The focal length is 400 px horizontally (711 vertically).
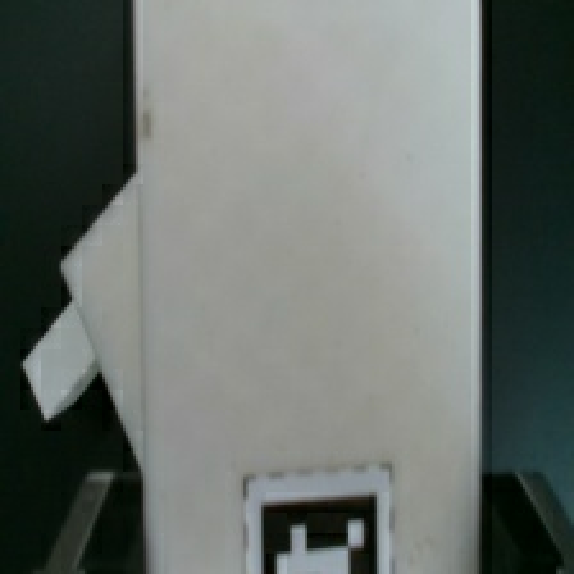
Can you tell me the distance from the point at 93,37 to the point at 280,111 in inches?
8.06

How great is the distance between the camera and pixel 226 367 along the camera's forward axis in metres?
0.06

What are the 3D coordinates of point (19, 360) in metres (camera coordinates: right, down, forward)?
(-0.153, 0.025, 0.228)

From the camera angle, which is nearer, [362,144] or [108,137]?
[362,144]

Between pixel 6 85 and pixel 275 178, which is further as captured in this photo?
pixel 6 85

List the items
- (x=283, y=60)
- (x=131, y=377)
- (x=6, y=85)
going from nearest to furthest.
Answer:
(x=283, y=60) → (x=131, y=377) → (x=6, y=85)

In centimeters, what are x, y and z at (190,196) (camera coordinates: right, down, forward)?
(-1.5, -0.7, 6.1)

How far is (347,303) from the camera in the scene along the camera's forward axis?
6.3 centimetres

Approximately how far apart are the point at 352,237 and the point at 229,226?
0.02 meters

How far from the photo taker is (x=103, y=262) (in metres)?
0.10

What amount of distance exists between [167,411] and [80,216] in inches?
7.59

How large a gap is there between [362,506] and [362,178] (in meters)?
0.03

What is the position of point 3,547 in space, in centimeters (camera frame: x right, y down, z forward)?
(-16.2, 8.4, 22.7)

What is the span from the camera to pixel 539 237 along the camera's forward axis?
228 millimetres

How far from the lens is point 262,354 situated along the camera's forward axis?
0.06 m

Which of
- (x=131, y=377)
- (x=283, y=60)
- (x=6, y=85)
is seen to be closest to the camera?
(x=283, y=60)

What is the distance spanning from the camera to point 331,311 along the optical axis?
6.3 cm

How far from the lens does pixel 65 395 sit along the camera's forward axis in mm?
201

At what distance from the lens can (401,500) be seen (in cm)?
6.5

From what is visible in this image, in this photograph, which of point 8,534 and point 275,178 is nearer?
point 275,178

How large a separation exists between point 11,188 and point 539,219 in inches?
11.63

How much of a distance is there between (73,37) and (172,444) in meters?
0.21

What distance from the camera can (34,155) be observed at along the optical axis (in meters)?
0.23
